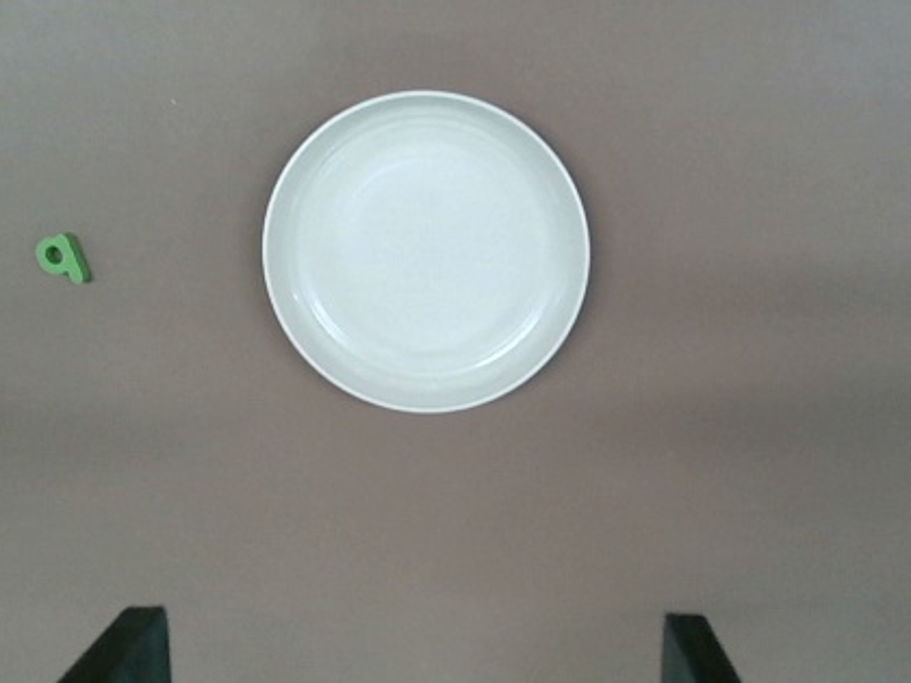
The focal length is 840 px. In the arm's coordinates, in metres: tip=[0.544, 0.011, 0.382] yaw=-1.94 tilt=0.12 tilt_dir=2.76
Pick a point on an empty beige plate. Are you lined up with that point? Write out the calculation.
Empty beige plate: at (426, 252)
Spot straight below the gripper: (455, 280)
Gap right in the image ≈ -0.018 m
Gap up in the image ≈ 0.018 m
Image right, in the arm's axes = (cos(yaw), sin(yaw)) = (cos(-1.94), sin(-1.94)) = (-0.361, -0.933)
Image up, in the arm's axes = (-sin(yaw), cos(yaw)) = (0.933, -0.361)
Move = gap right · image right + gap up · image up = -0.018 · (-0.361, -0.933) + 0.018 · (0.933, -0.361) = (0.023, 0.010) m
Goal = tip + move = (0.544, 0.011) + (0.023, 0.010) = (0.567, 0.021) m
Length of the move = √(0.023² + 0.010²) = 0.025 m
Lined up (within 0.02 m)? 0.025 ≥ 0.02, so no
